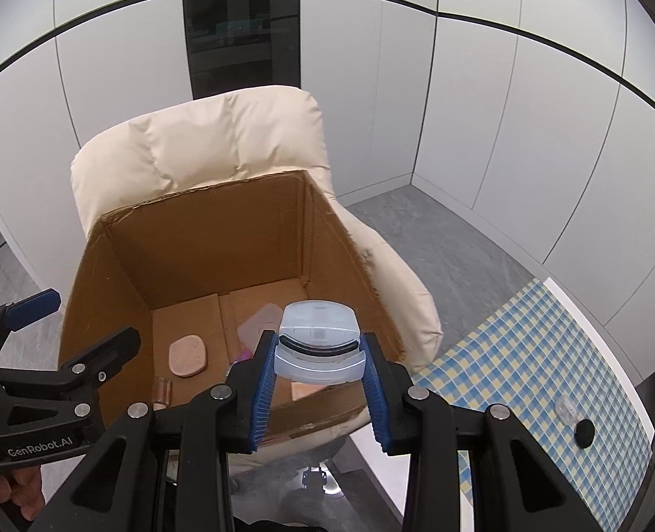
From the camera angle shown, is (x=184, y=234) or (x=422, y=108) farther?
(x=422, y=108)

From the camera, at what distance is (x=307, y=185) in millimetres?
357

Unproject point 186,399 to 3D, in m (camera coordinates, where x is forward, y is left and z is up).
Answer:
(0.335, 0.203, -0.195)

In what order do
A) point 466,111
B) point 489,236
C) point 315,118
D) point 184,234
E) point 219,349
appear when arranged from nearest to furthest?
point 184,234, point 219,349, point 315,118, point 466,111, point 489,236

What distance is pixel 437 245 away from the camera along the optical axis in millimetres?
1236

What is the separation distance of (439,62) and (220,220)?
4.434 feet

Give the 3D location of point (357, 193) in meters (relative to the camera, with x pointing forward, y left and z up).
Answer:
(1.391, -0.154, 0.370)

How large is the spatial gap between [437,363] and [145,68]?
0.959 m

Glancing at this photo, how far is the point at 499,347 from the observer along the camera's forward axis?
1.241 feet

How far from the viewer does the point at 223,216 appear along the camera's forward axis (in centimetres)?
36.0

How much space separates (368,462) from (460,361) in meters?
0.196

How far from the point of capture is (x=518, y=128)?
2.919 ft

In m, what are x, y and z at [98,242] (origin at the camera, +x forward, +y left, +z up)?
(0.270, 0.293, 0.031)

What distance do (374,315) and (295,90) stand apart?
0.471 metres

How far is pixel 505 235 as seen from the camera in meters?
1.189

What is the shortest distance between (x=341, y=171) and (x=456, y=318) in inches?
31.51

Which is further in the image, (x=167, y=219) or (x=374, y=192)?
(x=374, y=192)

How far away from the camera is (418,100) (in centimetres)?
119.2

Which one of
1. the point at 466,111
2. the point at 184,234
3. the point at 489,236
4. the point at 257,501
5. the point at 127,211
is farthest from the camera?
the point at 489,236

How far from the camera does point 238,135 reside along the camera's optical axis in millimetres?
481

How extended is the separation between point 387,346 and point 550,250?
125.4cm

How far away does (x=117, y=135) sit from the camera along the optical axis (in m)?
0.367

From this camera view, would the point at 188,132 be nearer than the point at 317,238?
No
